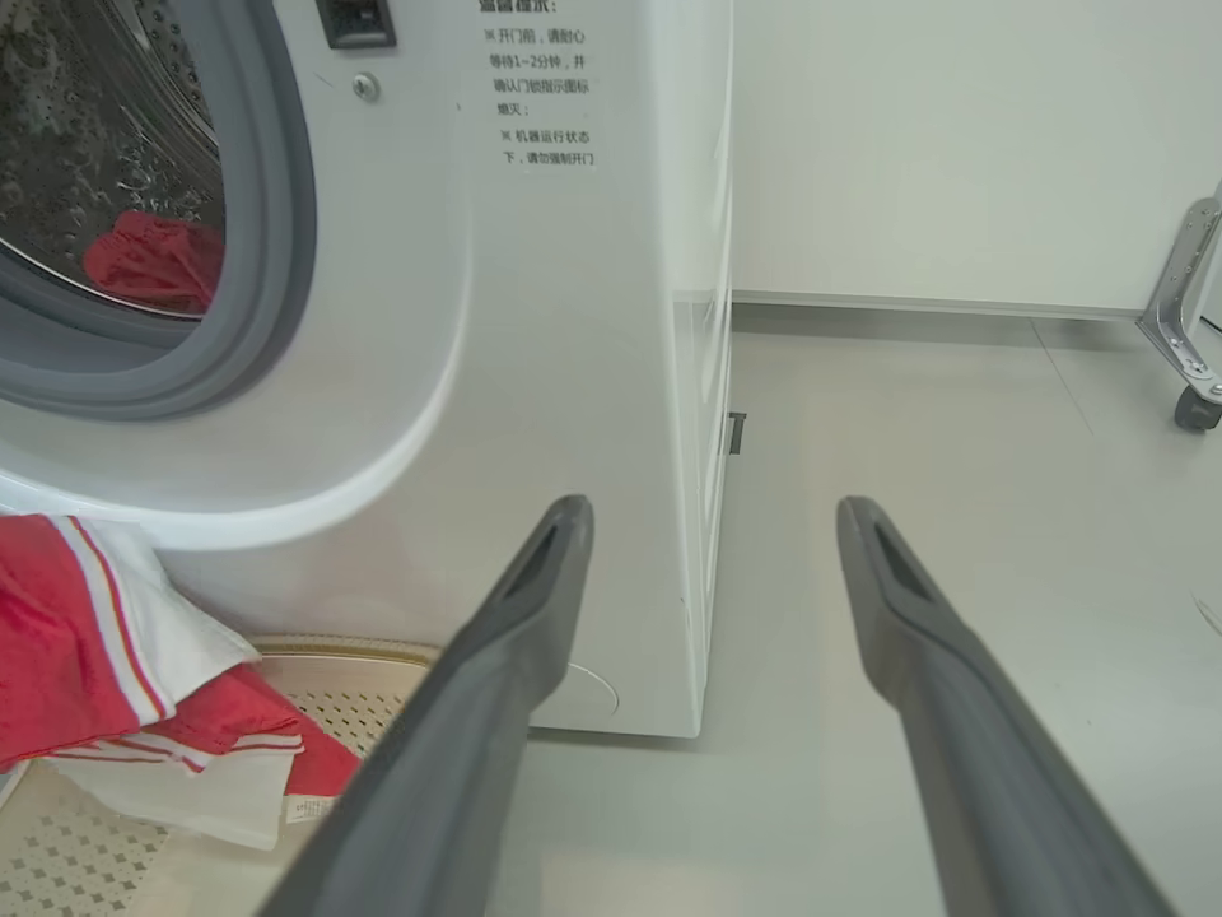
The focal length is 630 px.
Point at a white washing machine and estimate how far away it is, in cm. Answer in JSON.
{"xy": [432, 167], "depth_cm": 20.3}
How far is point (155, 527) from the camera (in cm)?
33.4
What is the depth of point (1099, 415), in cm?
74.5
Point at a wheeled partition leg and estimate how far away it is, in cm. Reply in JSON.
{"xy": [1207, 396], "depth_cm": 69.0}
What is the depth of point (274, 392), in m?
0.28
